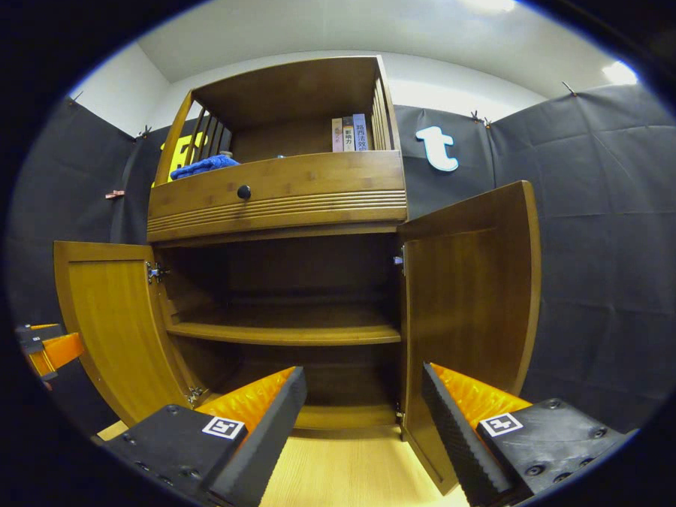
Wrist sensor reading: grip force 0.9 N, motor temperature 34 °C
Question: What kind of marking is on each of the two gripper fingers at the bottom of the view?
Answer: Each has a black-and-white square marker that looks like a fiducial tag.

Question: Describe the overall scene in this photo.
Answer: A wooden cabinet stands with its two lower doors wide open, showing empty shelves inside. A few books and a blue cloth-like item sit in the open section on top, and dark sheets hang on the walls behind. Two gripper fingers with black and orange parts reach in from the bottom of the view.

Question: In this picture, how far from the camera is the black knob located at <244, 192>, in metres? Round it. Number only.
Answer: 0.40

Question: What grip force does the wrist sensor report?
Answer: 0.9 N

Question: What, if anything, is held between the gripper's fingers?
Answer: Nothing, the fingers are apart and the space between them is empty.

